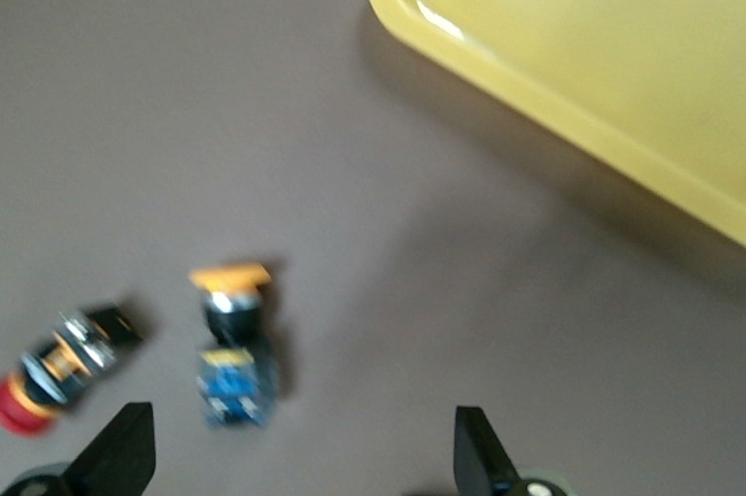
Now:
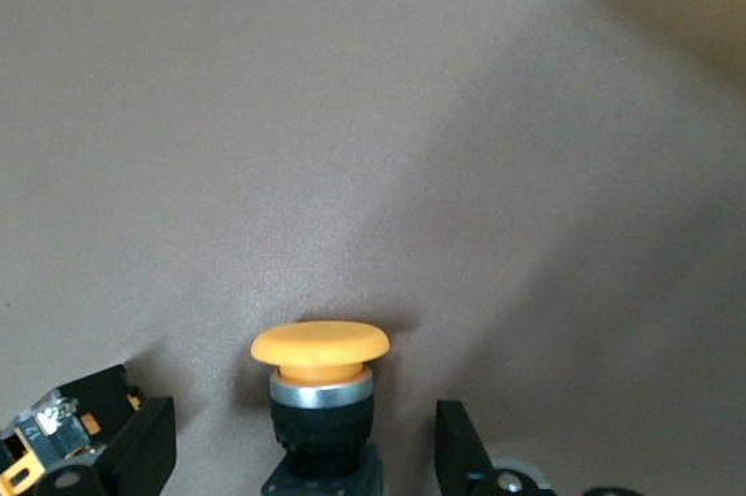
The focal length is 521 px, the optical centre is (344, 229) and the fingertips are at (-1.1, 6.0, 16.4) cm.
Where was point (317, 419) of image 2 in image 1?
[230, 316]
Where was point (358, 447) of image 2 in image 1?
[255, 332]
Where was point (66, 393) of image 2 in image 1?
[83, 311]
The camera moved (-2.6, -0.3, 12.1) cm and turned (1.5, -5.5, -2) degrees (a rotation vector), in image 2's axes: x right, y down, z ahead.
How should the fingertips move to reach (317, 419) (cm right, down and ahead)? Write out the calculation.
Match in image 1: (230, 316)
Lens distortion: small
Without the rotation = (230, 316) rotated by (-1.5, 5.5, 2) degrees = (278, 325)
Parallax in y = 325 - 419 = -94 px
Pixels from centre = 325 - 229 = 96 px
Depth = (focal length * move down - pixels from centre * move ahead) / parallax = (521 * (-0.3) - 96 * 12.1) / (-94) = (-156.3 - 1161.6) / (-94) = -1317.9 / (-94) = 14.0 cm
Right of the camera = (x - centre x) * depth / focal length = (317 - 344) * 14.0 / 521 = -0.7 cm
Down from the camera = (y - centre y) * depth / focal length = (419 - 229) * 14.0 / 521 = 5.1 cm
From the fingertips = (right, down, depth) - fingertips = (-0.7, 5.1, 14.0) - (-1.1, 6.0, 16.4) = (0.4, -0.9, -2.4) cm
Is that point where the fingertips would close? maybe
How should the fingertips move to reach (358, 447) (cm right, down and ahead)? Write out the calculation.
Match in image 1: (255, 332)
Lens distortion: small
Without the rotation = (255, 332) rotated by (-1.5, 5.5, 2) degrees = (302, 343)
Parallax in y = 343 - 447 = -104 px
Pixels from centre = 343 - 229 = 114 px
Depth = (focal length * move down - pixels from centre * move ahead) / parallax = (521 * (-0.3) - 114 * 12.1) / (-104) = (-156.3 - 1379.4) / (-104) = -1535.7 / (-104) = 14.8 cm
Right of the camera = (x - centre x) * depth / focal length = (358 - 344) * 14.8 / 521 = 0.4 cm
Down from the camera = (y - centre y) * depth / focal length = (447 - 229) * 14.8 / 521 = 6.2 cm
From the fingertips = (right, down, depth) - fingertips = (0.4, 6.2, 14.8) - (-1.1, 6.0, 16.4) = (1.5, 0.2, -1.6) cm
Is that point where the fingertips would close? yes
